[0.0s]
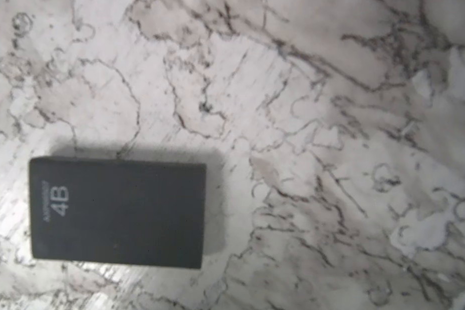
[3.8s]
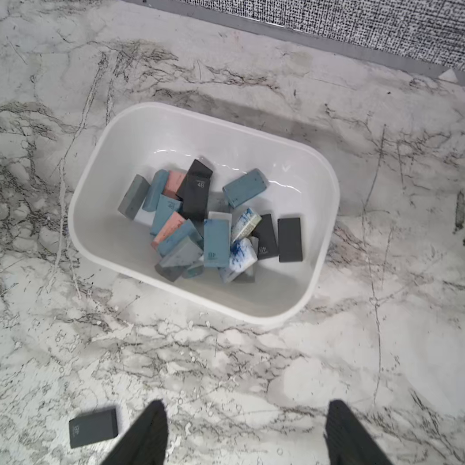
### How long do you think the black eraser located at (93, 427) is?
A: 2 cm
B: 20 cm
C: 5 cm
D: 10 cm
C

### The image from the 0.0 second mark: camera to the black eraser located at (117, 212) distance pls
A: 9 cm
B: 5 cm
A

